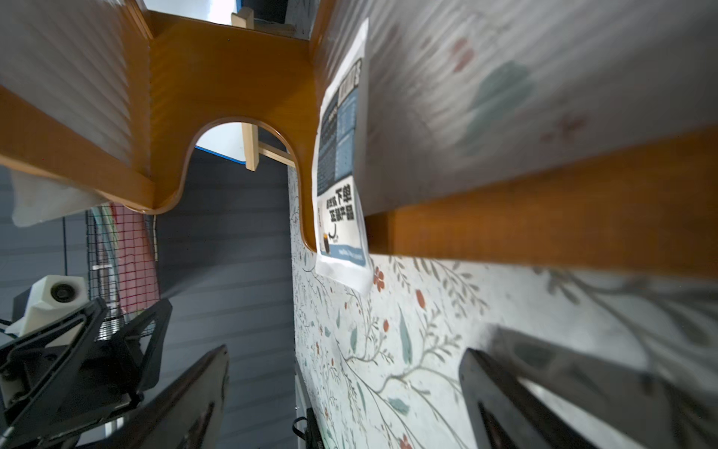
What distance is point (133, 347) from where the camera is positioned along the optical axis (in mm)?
238

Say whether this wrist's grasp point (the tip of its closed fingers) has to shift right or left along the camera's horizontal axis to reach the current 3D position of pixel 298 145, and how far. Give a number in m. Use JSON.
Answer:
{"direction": "left", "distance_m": 0.044}

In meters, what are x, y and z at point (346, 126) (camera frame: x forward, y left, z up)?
(0.125, 0.001, 0.043)

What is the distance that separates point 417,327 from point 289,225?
526 millimetres

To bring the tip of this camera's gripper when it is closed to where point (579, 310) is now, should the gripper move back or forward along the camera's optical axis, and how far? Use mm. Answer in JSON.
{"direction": "back", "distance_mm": 28}

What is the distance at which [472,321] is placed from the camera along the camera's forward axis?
10.0 cm

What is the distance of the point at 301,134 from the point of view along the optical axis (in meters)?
0.224

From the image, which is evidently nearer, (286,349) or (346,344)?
(346,344)

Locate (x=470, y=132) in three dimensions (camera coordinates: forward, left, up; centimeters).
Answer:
(9.6, -4.7, 3.1)

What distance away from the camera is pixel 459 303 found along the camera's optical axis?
107 mm

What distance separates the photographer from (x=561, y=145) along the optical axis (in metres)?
0.068

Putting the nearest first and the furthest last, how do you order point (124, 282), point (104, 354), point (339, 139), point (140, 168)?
point (339, 139), point (140, 168), point (104, 354), point (124, 282)

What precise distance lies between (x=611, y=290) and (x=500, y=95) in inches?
2.38

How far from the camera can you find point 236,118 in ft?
0.692

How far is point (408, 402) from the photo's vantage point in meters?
0.149

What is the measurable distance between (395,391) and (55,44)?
25.4cm

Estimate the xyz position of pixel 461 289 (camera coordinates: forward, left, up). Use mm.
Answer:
(105, -47, -27)

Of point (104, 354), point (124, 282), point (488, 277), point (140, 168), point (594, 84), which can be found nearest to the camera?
point (594, 84)

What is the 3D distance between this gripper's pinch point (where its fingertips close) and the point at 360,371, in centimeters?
14.3

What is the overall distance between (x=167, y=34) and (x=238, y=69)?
0.184 ft

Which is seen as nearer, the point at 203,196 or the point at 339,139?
the point at 339,139

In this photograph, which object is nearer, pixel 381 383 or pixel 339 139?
pixel 339 139

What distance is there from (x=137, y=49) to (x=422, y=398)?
288 millimetres

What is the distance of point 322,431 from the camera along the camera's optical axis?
370 millimetres

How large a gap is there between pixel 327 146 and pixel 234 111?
0.102 m

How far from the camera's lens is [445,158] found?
0.109m

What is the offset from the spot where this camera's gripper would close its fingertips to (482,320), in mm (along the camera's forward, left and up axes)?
(1, -51, 15)
